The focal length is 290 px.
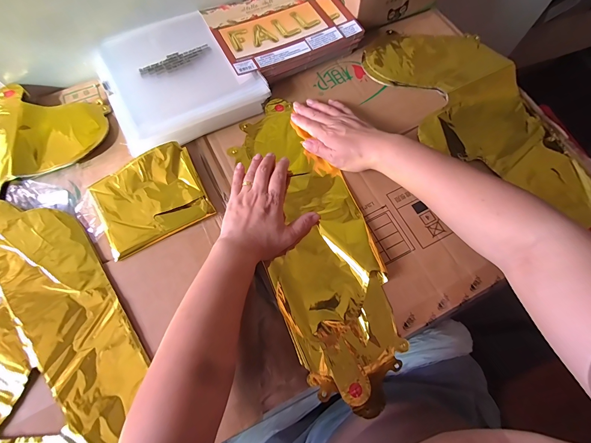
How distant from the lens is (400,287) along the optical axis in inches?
14.98

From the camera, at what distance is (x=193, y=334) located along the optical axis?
0.264m

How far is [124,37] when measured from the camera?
0.482 meters

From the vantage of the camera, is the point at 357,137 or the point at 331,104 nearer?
the point at 357,137

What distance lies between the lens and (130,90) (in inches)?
17.70

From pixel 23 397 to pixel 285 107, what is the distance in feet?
1.659

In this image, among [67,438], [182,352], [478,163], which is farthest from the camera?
[478,163]

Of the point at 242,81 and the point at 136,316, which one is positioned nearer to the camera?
the point at 136,316

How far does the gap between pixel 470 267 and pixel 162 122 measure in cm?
48.1

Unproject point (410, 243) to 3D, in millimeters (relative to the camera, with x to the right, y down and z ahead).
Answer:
(158, 30, 400)

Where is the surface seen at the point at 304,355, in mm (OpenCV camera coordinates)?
(10, 159, 346)

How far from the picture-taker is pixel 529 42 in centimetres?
161.6

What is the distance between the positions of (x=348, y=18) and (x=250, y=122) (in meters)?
0.257

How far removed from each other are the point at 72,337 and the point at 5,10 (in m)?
0.455

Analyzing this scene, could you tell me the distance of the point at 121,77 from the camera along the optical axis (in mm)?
460

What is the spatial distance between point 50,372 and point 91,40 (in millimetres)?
518

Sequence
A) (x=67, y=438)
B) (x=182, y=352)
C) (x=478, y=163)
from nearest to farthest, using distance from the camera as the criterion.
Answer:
1. (x=182, y=352)
2. (x=67, y=438)
3. (x=478, y=163)

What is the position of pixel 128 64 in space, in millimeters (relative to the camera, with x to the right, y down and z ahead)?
(-268, -253, 468)

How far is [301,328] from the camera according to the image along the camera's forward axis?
353mm

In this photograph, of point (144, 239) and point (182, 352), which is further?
point (144, 239)

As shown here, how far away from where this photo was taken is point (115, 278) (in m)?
0.377

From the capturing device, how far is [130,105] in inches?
17.30

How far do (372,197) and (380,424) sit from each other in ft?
1.011
